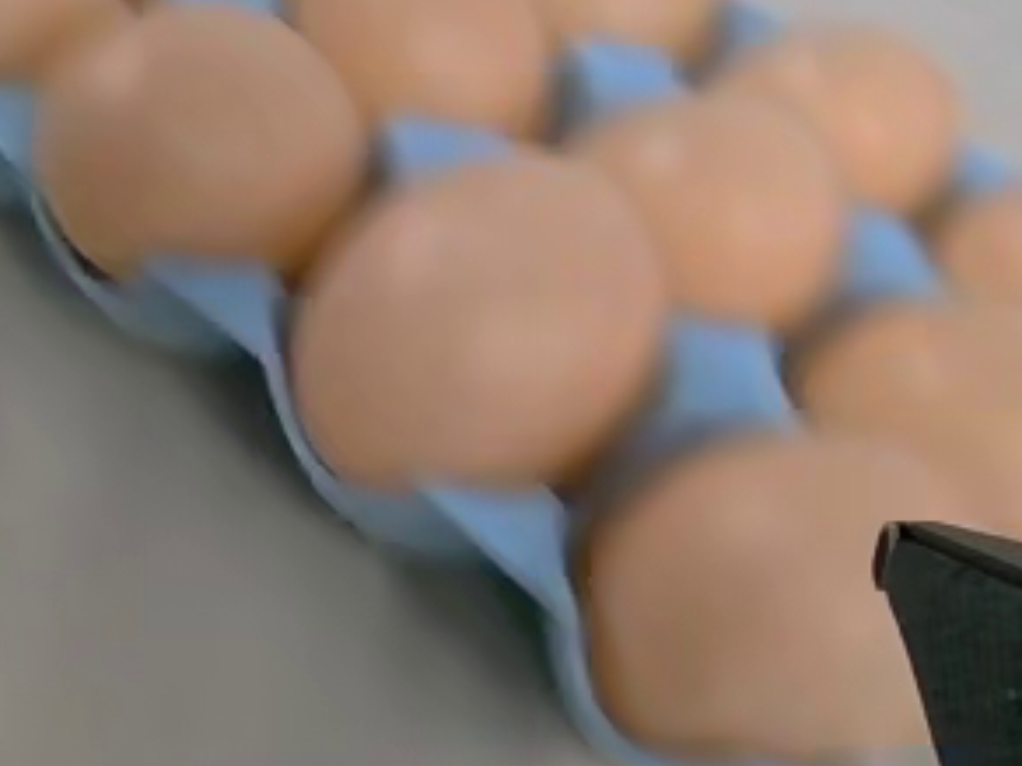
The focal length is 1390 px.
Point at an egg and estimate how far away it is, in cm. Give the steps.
Position in the image: (481, 323)
Endpoints: (295, 321), (663, 321)
Apparent size = 663 - 295 = 368 px
Actual size ≈ 4.7 cm
Distance = focal length · actual size / apparent size = 1390 · 4.7 / 368 = 17.8 cm
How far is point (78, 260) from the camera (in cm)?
19.3
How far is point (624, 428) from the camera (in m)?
0.18
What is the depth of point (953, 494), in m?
0.17
